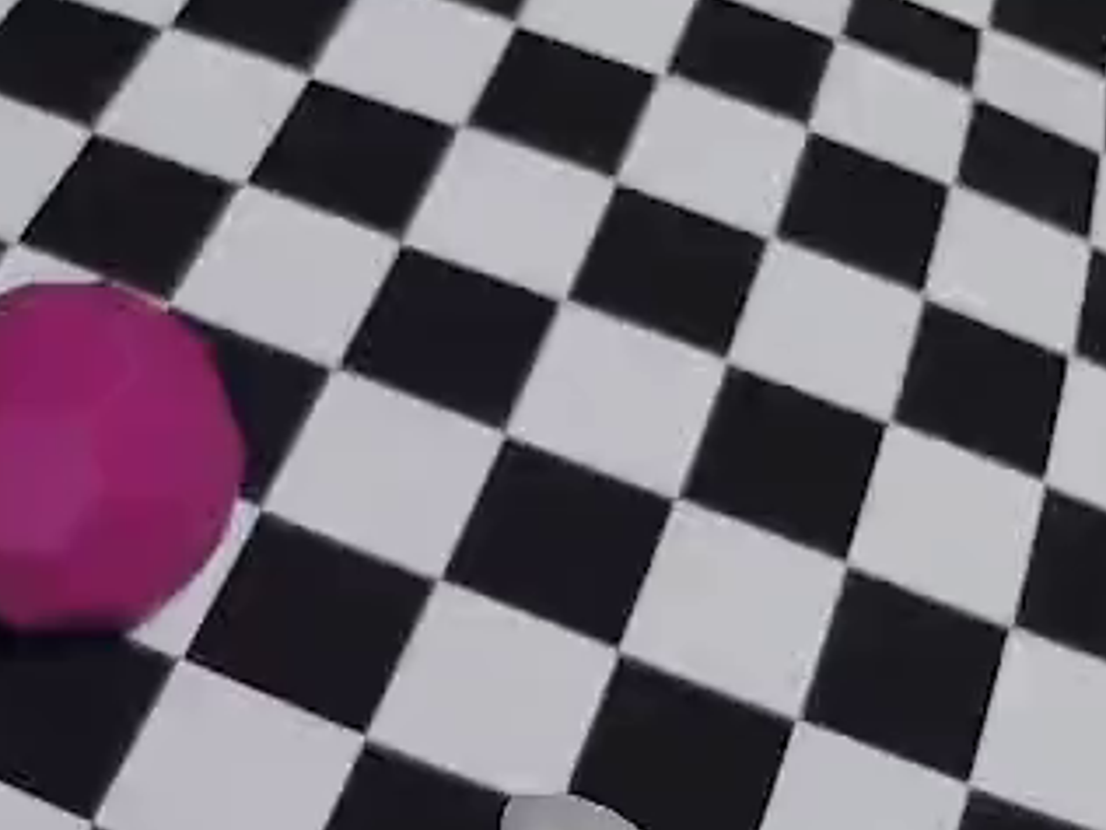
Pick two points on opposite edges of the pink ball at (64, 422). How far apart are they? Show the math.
Physical span ≈ 3.2 cm
Opposite edges: (64, 285), (64, 628)
Span in pixels = 628 − 285 = 343 px
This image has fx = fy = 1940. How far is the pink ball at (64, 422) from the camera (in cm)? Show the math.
Depth = focal length × physical span / span in pixels = 1940 × 3.2 / 343 = 18.1 cm
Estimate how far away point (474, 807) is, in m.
0.186
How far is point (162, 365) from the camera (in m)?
0.175
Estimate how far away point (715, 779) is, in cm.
18.9
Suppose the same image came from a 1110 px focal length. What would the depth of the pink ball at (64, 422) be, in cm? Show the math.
Depth = focal length × physical span / span in pixels = 1110 × 3.2 / 343 = 10.4 cm
